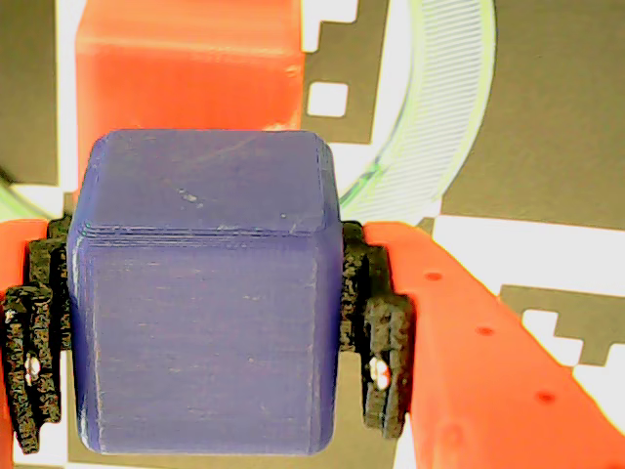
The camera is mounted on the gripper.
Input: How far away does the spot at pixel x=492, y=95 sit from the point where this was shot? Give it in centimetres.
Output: 6.9
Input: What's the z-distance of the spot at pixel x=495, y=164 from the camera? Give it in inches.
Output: 2.8
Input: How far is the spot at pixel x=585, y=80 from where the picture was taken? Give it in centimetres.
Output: 6.9
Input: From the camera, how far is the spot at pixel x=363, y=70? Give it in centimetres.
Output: 6.7
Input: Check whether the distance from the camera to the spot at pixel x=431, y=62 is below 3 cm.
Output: No.
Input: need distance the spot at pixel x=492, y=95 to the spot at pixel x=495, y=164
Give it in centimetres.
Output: 0.8
